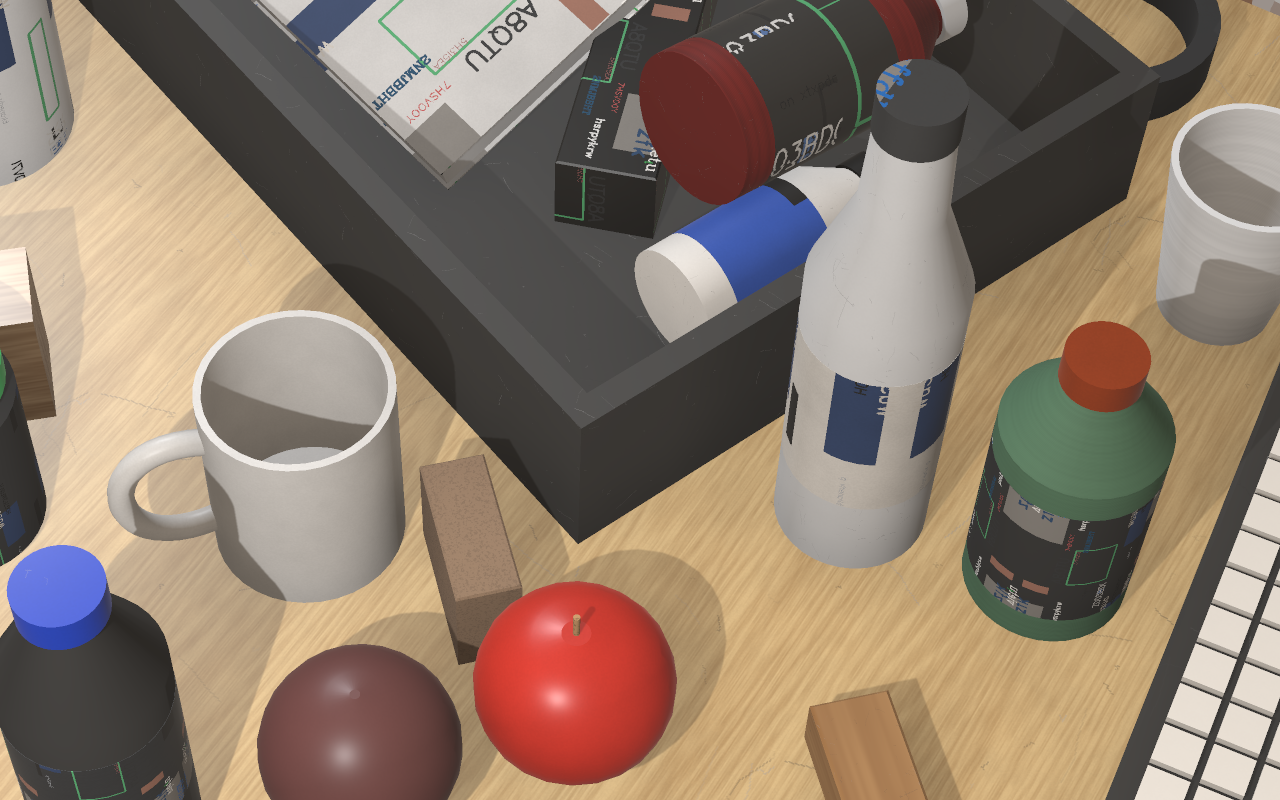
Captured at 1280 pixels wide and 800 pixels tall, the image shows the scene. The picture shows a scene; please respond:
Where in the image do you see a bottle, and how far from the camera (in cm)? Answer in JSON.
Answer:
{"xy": [779, 86], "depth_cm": 99.3}

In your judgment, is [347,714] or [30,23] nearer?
[347,714]

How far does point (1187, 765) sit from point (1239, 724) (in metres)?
0.03

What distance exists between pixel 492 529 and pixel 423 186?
213 mm

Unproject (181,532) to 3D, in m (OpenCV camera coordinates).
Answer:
(-0.172, 0.050, 0.947)

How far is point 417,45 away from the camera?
1082mm

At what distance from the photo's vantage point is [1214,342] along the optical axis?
3.435 ft

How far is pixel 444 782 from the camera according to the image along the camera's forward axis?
86.5 centimetres

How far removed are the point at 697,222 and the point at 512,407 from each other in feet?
0.39

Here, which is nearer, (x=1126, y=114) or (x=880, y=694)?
(x=880, y=694)

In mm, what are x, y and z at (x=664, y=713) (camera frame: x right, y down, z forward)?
(9, 110, 887)

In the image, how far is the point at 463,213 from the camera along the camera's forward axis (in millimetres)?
1074

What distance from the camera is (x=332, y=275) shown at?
3.457 feet

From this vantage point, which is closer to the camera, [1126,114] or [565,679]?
[565,679]

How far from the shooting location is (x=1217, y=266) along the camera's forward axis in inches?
39.50

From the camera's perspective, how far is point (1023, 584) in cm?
93.4

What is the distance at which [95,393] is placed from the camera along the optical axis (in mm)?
1014

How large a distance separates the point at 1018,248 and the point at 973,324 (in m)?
0.04
